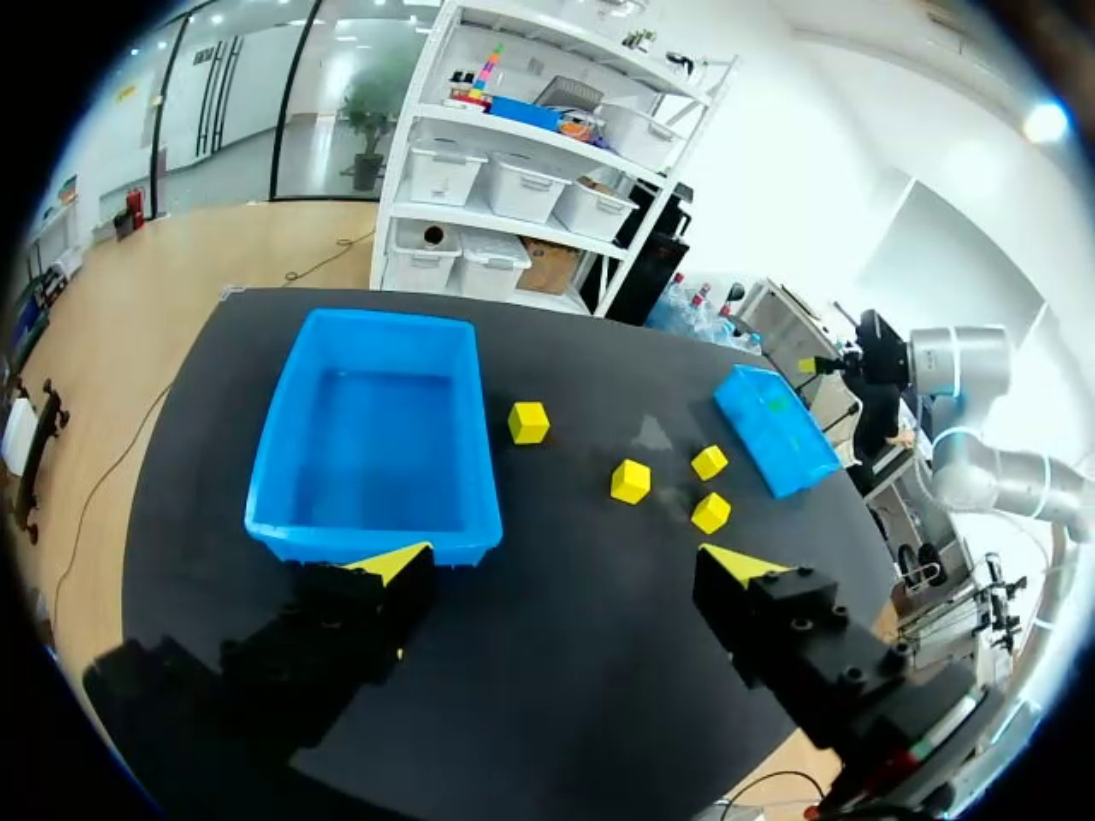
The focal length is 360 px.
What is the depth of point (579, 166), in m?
1.55
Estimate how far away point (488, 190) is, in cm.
127.7
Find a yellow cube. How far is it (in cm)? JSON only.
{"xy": [633, 474], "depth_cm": 35.5}
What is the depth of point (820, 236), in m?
2.09
